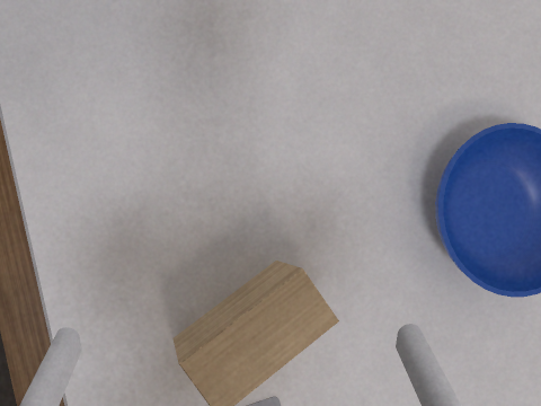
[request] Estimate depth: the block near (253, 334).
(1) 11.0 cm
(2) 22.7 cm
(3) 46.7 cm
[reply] 2
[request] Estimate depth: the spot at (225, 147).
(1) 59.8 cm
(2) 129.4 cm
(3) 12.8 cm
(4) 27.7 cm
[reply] 4
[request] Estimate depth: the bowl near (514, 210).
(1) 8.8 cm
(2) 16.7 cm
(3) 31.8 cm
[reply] 3
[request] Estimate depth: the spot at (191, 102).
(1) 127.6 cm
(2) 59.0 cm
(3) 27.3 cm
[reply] 3
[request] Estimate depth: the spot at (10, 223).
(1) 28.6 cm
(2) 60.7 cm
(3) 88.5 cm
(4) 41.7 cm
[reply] 3
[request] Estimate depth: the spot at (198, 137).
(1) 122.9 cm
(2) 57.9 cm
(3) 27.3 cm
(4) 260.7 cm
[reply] 3
